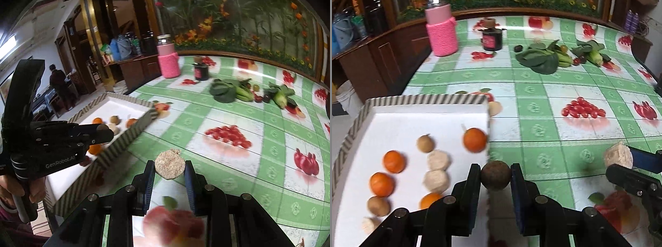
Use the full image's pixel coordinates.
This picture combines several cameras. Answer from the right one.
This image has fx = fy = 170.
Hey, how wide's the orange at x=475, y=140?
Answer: 33 millimetres.
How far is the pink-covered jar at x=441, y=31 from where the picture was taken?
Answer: 365 millimetres.
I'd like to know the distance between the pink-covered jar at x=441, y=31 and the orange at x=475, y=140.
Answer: 332 millimetres.
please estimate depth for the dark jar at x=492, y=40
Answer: 405 millimetres.
